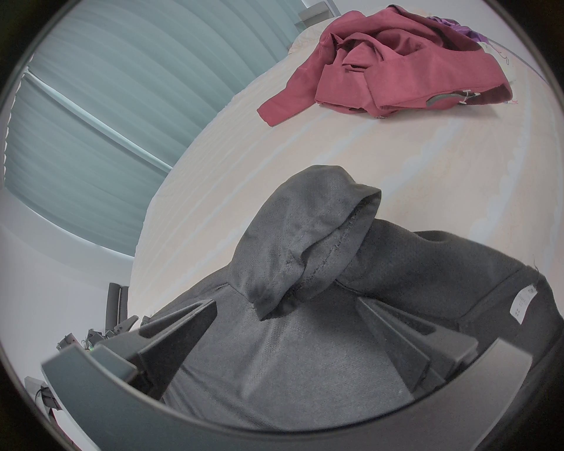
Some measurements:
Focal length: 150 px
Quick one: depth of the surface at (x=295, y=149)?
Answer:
18.8 cm
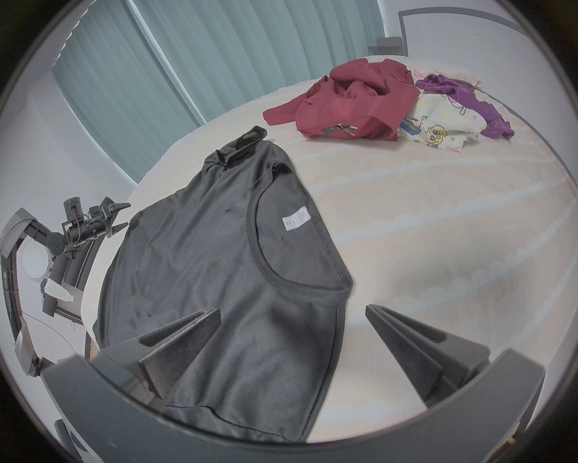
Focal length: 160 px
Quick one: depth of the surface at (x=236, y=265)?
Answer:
16.6 cm
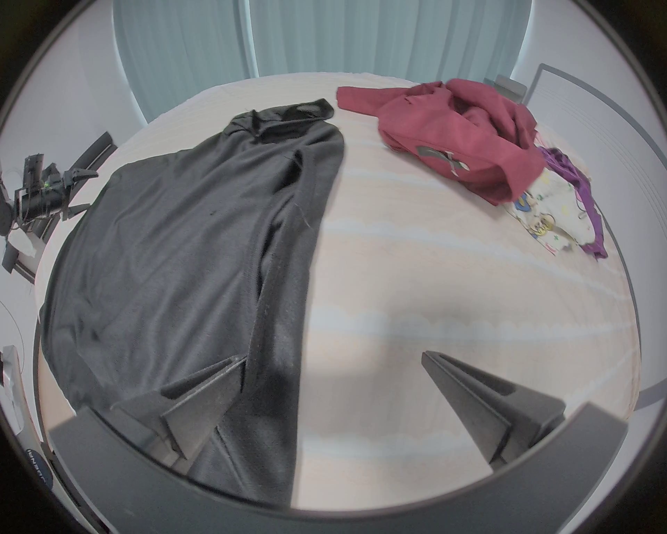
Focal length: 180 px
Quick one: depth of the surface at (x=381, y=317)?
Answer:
10.7 cm
